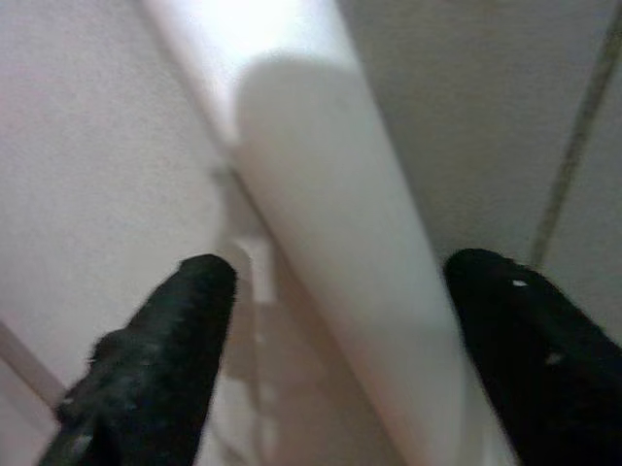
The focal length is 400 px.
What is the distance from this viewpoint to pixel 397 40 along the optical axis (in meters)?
0.076

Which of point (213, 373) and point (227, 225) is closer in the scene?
point (213, 373)

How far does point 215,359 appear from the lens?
77 mm

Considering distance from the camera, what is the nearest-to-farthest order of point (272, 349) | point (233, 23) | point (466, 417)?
1. point (233, 23)
2. point (466, 417)
3. point (272, 349)

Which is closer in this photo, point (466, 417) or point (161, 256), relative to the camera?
point (466, 417)

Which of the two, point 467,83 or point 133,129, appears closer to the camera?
point 467,83

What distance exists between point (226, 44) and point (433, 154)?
0.048 metres

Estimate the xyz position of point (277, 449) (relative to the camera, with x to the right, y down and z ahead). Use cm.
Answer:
(-1.4, 8.0, 14.7)

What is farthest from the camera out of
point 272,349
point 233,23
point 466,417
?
point 272,349

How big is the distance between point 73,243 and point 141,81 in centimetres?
7.1

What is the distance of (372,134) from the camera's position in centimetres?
7.4

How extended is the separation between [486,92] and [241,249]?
0.223ft

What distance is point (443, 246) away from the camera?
9.1 cm

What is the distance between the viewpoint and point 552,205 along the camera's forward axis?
0.086 m

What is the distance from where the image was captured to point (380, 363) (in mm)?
88

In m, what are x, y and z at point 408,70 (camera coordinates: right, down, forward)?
(0.018, -0.033, 0.078)

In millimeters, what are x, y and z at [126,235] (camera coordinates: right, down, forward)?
(-61, 0, 128)

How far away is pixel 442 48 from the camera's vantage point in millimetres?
75

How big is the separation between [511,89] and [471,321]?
0.047m

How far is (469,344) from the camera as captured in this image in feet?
0.279

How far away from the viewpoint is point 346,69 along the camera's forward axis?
7.0cm
